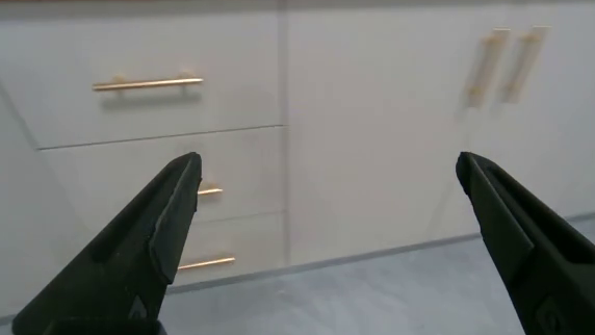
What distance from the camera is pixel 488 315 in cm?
92.7

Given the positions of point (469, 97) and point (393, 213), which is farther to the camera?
point (393, 213)

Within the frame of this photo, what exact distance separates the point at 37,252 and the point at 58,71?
42.9cm

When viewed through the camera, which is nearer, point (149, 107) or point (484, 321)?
point (149, 107)

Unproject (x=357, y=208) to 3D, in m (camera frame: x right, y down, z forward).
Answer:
(0.153, 0.105, 0.869)

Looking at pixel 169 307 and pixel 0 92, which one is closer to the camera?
pixel 0 92

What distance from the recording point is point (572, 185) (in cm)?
104.8

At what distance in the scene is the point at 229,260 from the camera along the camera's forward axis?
0.857 m

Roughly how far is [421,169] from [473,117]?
16.6 centimetres

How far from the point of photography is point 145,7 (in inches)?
18.24

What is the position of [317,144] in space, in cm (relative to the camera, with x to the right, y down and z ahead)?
(4.2, -4.8, 69.5)

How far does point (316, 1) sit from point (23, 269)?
803mm

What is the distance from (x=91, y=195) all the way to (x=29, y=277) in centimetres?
30.2

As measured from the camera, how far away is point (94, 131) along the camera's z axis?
0.562 meters

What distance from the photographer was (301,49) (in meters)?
0.555

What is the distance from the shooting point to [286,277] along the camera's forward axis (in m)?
0.992

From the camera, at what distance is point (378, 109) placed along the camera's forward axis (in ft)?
2.211

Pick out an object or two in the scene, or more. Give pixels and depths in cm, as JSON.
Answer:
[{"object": "drawer fronts", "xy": [153, 106], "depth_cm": 55.8}]
